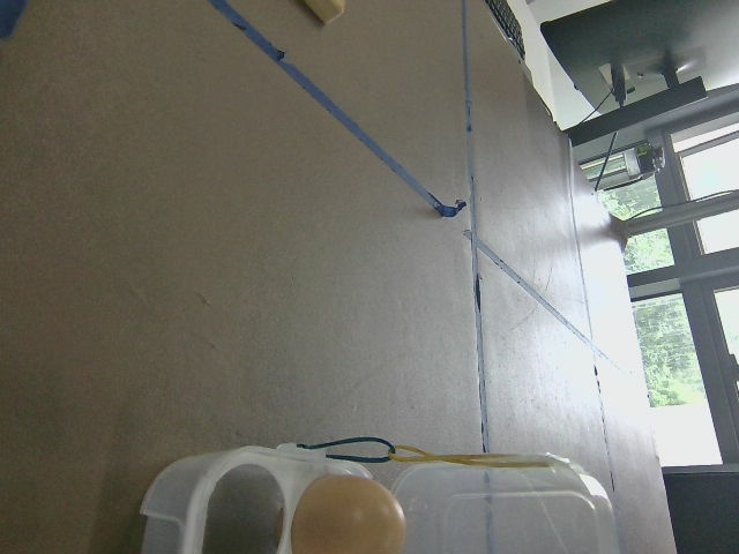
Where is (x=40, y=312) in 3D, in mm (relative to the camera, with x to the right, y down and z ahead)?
(-113, 11, 184)

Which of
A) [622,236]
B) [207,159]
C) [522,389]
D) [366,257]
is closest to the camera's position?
[207,159]

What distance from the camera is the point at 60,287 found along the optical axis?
191mm

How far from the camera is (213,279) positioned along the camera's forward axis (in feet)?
0.81

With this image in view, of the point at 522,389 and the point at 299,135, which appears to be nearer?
the point at 299,135

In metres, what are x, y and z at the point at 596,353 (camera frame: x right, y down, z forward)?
(0.349, 0.114, 0.828)

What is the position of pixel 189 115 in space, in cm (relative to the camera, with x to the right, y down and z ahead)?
(-8.7, -7.9, 25.9)

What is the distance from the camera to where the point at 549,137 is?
0.90 m

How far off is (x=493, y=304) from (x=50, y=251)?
0.41 m

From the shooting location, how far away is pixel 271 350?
26.9 centimetres

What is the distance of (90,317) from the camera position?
197 millimetres

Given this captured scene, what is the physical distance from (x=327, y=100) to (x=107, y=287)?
0.695 ft

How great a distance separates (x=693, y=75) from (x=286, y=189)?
102.7cm

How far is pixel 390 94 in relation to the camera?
17.51 inches

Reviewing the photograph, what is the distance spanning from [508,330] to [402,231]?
200mm

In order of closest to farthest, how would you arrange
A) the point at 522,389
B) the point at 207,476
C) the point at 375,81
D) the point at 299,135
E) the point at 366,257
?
the point at 207,476 → the point at 299,135 → the point at 366,257 → the point at 375,81 → the point at 522,389

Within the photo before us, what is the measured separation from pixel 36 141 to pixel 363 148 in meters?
0.23

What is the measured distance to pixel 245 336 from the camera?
256mm

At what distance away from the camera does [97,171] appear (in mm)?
212

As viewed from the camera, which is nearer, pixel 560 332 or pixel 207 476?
pixel 207 476

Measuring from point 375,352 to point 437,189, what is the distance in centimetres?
19.4

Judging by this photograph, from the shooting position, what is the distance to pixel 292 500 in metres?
0.21

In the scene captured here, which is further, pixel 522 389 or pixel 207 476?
pixel 522 389
